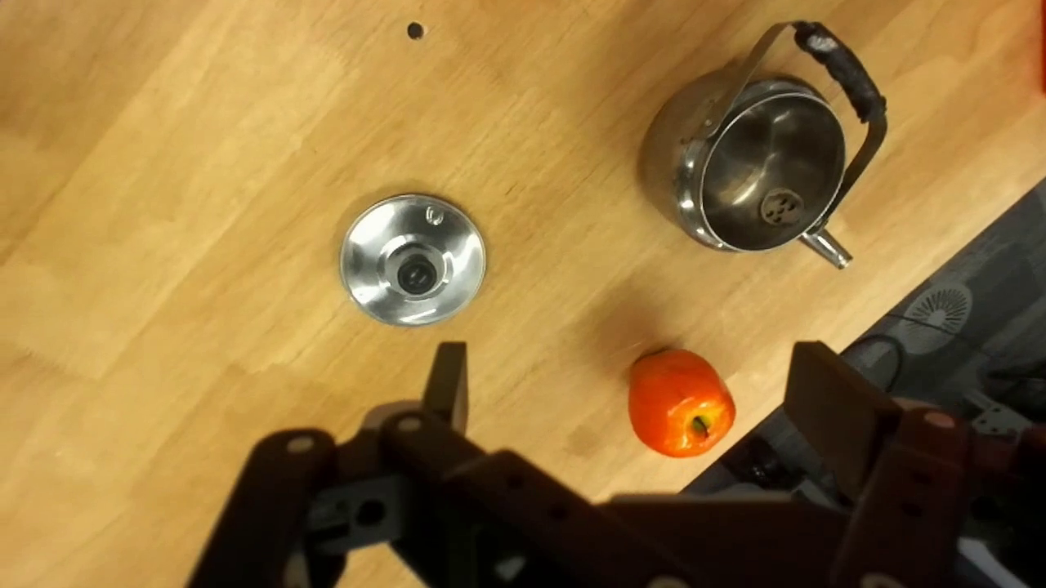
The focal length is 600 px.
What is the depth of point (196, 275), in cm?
37.5
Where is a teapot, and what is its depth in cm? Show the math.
Location: (686, 175)
Edge pixels: (662, 106), (868, 165)
Size in the image = sqrt((868 - 662)**2 + (165 - 106)**2) = 214 px
Actual size ~ 13.4 cm
Distance from the camera = focal length * actual size / size in the image = 600 * 13.4 / 214 = 37.6 cm
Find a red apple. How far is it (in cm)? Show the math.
Location: (678, 404)
Edge pixels: (662, 350), (696, 456)
Size in the image = sqrt((696 - 662)**2 + (456 - 350)**2) = 111 px
Actual size ~ 8.0 cm
Distance from the camera = focal length * actual size / size in the image = 600 * 8.0 / 111 = 43.2 cm
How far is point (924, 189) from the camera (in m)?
0.483
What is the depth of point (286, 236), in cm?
37.7
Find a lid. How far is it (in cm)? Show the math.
Location: (384, 216)
Edge pixels: (340, 260), (485, 260)
Size in the image = 485 - 340 = 145 px
Actual size ~ 9.4 cm
Distance from the camera = focal length * actual size / size in the image = 600 * 9.4 / 145 = 38.9 cm
